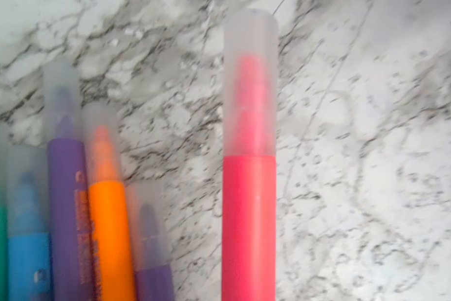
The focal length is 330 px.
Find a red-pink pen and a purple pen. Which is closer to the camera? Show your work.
Red-pink pen: at (250, 137), depth ≈ 8.5 cm
Purple pen: at (72, 247), depth ≈ 13.5 cm
Depths: 8.5 < 13.5
Closer to the camera: red-pink pen
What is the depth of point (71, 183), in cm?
14.2
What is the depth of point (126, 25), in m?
0.18
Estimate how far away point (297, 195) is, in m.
0.17
